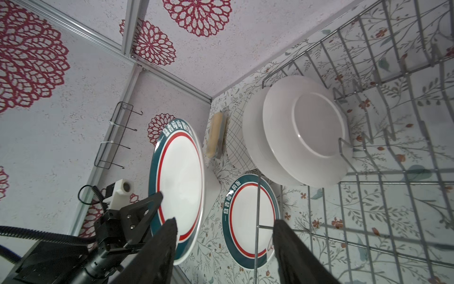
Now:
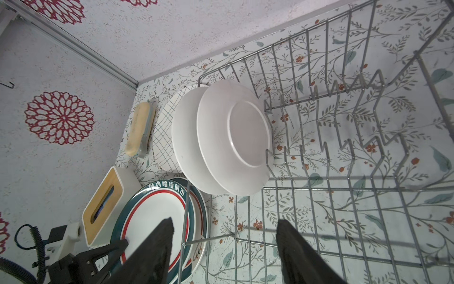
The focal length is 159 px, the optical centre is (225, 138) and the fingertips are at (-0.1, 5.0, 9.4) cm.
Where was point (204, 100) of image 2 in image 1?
[267, 99]
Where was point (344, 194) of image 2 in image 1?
out of view
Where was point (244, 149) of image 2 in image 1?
[314, 140]
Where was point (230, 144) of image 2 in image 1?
[297, 136]
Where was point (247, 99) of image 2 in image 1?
[313, 90]
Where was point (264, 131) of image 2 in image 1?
[336, 120]
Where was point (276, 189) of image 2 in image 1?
[357, 184]
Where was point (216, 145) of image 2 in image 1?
[282, 137]
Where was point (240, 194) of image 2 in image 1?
[311, 183]
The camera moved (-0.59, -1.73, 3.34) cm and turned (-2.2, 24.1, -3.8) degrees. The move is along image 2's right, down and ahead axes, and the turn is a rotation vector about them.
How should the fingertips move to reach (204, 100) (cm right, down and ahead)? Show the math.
Match in image 1: (267, 99)
Lens distortion: small
Without the rotation = (267, 99) rotated by (2.2, -24.1, 3.8) degrees = (202, 94)
Disparity in y = 94 - 100 = -6 px, too small to triangulate
Estimated depth ≈ 21.7 cm
Right of the camera ≈ -2.9 cm
Down from the camera ≈ -4.9 cm
From the fingertips = (right, down, depth) - fingertips = (-2.9, -4.9, 21.7) - (-0.1, 5.0, 9.4) = (-2.8, -9.9, 12.3) cm
Between the fingers? no
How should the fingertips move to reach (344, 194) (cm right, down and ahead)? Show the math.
Match in image 1: out of view, so can't triangulate
Estimated depth ≈ 24.3 cm
Right of the camera ≈ 18.3 cm
Down from the camera ≈ 8.1 cm
From the fingertips = (right, down, depth) - fingertips = (18.3, 8.1, 24.3) - (-0.1, 5.0, 9.4) = (18.4, 3.1, 14.9) cm
Between the fingers? no
